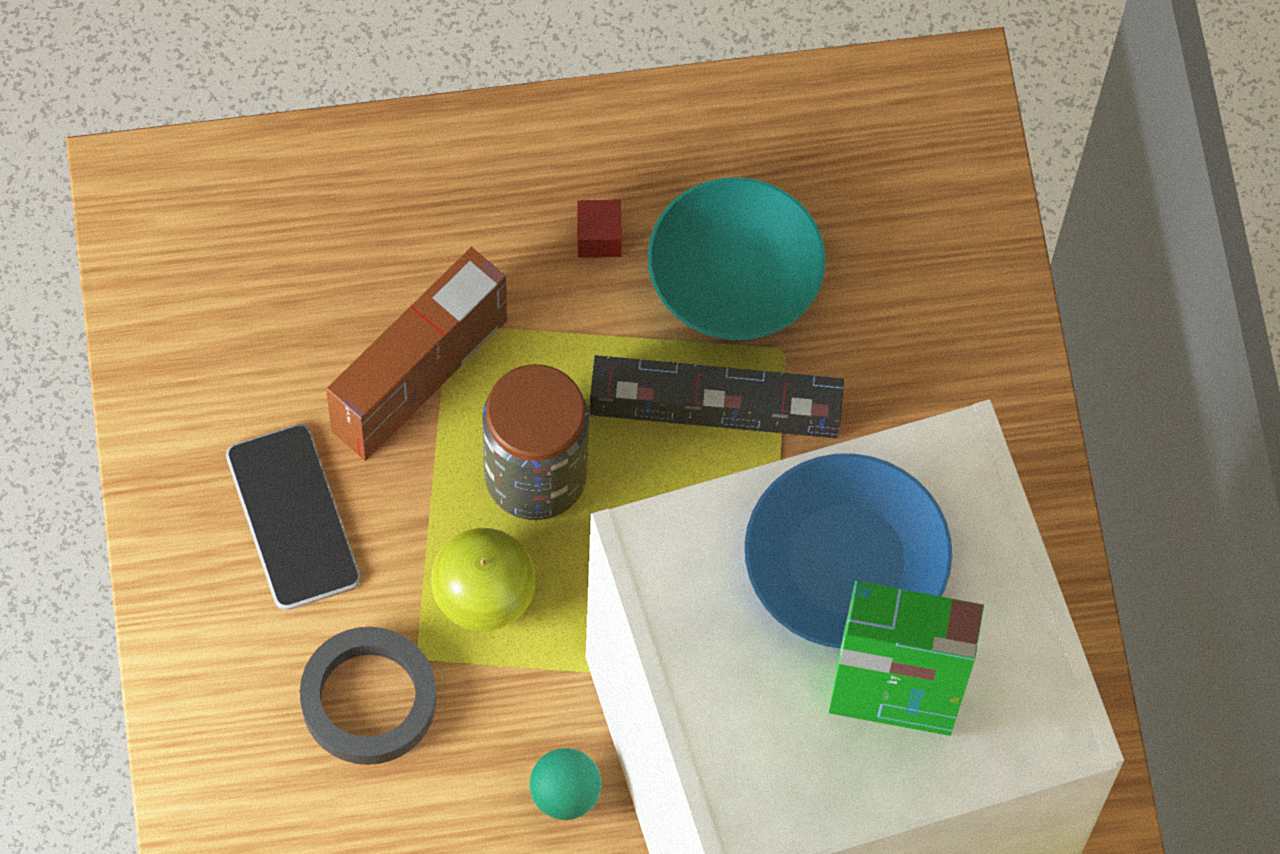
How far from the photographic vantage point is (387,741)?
325.4 cm

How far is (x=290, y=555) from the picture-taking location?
3.326 meters

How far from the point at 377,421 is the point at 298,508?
0.099 metres

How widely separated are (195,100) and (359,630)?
1.336 metres

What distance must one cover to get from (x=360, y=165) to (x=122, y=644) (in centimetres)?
46.1

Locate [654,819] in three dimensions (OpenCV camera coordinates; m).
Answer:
(0.011, 0.300, 3.151)

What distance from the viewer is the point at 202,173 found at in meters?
3.457

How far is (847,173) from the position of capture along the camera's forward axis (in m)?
3.471

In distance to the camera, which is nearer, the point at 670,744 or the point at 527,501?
the point at 670,744

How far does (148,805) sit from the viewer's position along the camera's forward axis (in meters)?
3.255

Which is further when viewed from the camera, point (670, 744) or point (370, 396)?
point (370, 396)

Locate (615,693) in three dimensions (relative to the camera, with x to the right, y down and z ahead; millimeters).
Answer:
(-19, 205, 3172)

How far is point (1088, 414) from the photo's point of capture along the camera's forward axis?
3.955 metres

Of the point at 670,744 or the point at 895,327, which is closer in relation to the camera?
the point at 670,744

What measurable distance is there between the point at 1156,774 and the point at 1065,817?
0.828 m

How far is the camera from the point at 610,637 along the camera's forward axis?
3.100m

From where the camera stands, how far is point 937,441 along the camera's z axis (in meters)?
3.026

